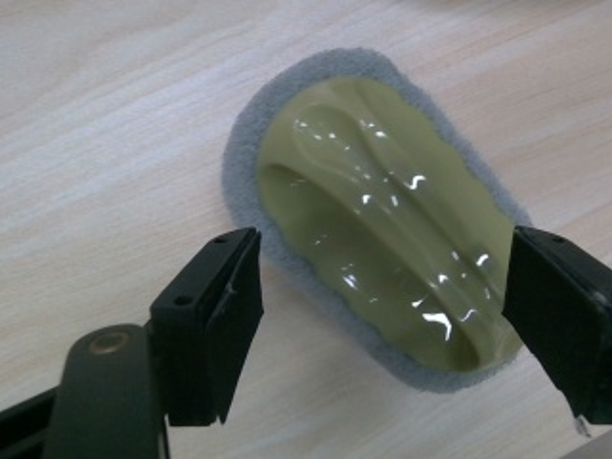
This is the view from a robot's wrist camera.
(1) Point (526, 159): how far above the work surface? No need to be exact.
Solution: about 0 millimetres
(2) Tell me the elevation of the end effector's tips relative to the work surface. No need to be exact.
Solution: about 57 millimetres
